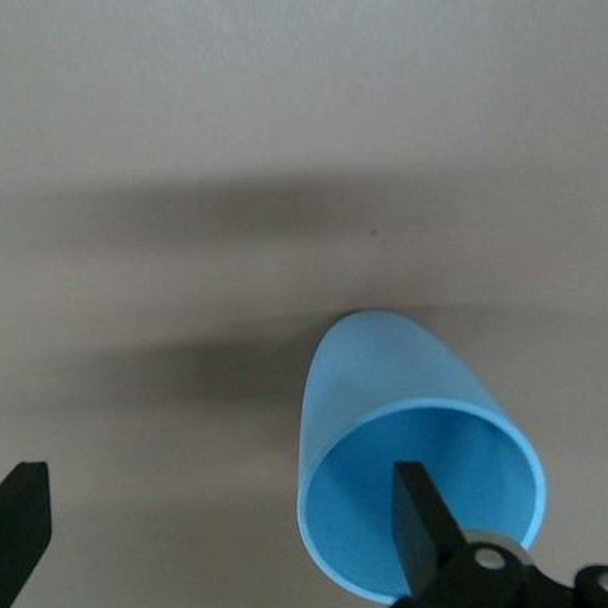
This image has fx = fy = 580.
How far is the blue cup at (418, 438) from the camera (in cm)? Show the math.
Real size ≈ 6.8 cm
Opposite edges: (298, 487), (499, 406)
Size in the image = √((499 − 298)² + (487 − 406)²) = 217 px
Depth = focal length × real size ÷ size in the image = 580 × 6.8 ÷ 217 = 18.2 cm
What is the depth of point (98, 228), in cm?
25.4
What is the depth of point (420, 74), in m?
0.231
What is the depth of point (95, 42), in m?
0.229
